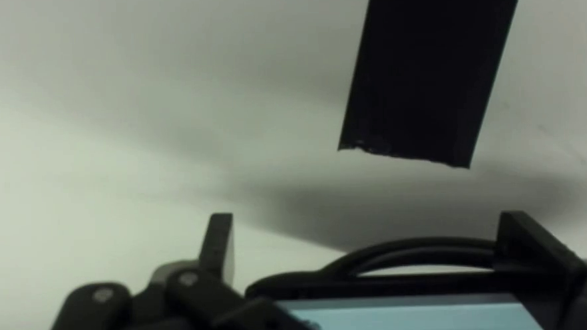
I need to know which of the point at (496, 46) and the point at (557, 317) is farther from the camera. The point at (496, 46).
From the camera, how far is the point at (582, 265)? 129 mm.
what depth is the point at (456, 112) at 182 mm.
How far does the point at (78, 235) lie from the point of view of this shot? 185 mm.
What is the distance between the point at (233, 58) and the point at (345, 68), measured point to point? 40 mm.
If you measured straight from the point at (557, 317) to the point at (78, 235) with a ruler, what would you get? 162 mm.
The point at (233, 58) — depth? 170 mm.
Distance from the point at (496, 46) to the point at (456, 112)? 26 mm.
